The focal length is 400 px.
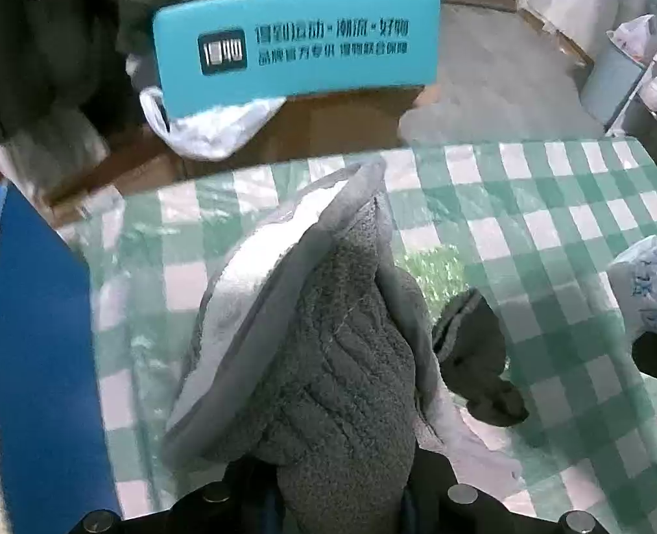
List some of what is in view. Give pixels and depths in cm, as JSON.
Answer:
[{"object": "blue-edged cardboard box", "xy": [41, 371], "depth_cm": 15.9}, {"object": "dark sock", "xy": [474, 358], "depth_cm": 21.9}, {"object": "grey fleece slipper", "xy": [333, 345], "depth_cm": 7.7}, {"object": "green-checked table", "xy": [565, 241], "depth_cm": 31.3}]

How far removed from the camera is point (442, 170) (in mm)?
320

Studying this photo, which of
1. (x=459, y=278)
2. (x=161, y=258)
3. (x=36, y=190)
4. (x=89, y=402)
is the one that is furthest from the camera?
(x=36, y=190)

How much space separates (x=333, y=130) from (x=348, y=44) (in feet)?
0.452

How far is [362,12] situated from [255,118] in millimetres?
180

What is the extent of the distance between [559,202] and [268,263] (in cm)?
34.6

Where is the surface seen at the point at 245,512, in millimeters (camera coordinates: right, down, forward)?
(-18, 51, 71)

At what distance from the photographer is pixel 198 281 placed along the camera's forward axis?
0.852ft

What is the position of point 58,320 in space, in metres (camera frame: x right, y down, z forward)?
(-0.161, 0.027, 0.196)

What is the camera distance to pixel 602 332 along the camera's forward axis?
27.4 cm

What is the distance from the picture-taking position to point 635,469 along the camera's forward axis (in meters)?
0.209

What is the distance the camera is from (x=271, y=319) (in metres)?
0.072

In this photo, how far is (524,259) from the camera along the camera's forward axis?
0.301m

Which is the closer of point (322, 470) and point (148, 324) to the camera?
point (322, 470)

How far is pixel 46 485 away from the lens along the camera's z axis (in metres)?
0.124

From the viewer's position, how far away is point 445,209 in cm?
31.1

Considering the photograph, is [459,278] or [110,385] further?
[459,278]

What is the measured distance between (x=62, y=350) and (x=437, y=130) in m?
0.910
